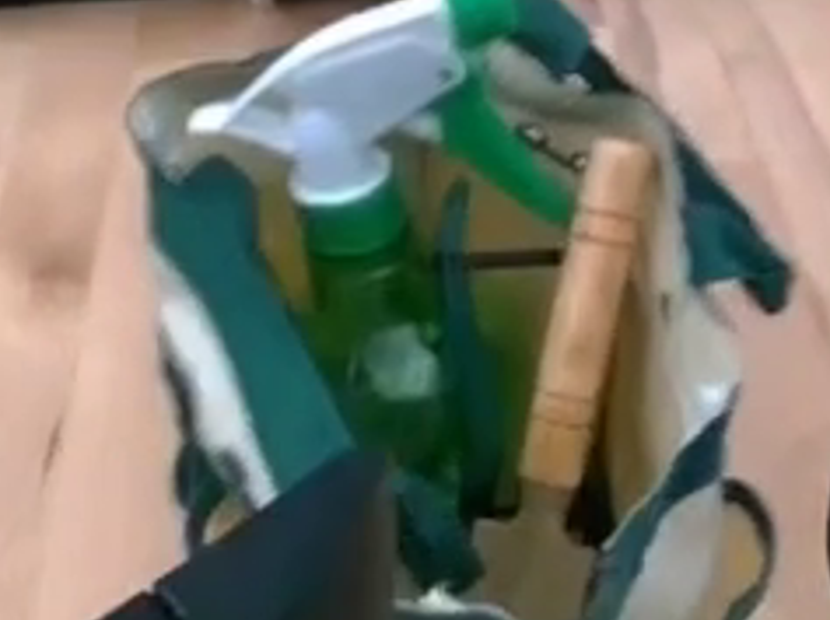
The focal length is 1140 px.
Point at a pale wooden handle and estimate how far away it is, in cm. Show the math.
Location: (607, 211)
Opposite edges: (544, 487), (626, 142)
Size in pixels = √((626 - 544)² + (487 - 142)²) = 355 px
True size ≈ 9.2 cm
Distance from the camera = focal length · true size / size in pixels = 1140 · 9.2 / 355 = 29.5 cm
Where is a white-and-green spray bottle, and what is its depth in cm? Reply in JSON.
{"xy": [379, 78], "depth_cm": 28.1}
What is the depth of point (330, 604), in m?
0.079
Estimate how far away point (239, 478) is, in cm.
25.7
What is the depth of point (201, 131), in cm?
29.5
